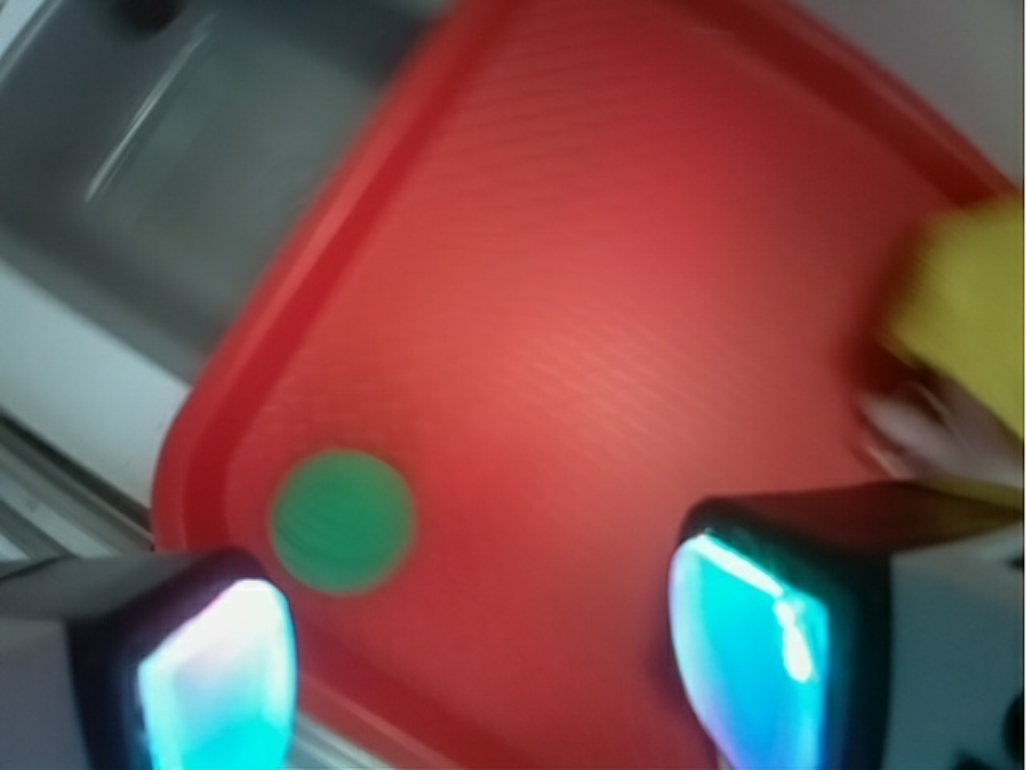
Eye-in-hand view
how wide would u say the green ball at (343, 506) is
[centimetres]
roughly 4.8 cm

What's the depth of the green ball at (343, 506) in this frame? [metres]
Looks like 0.178 m.

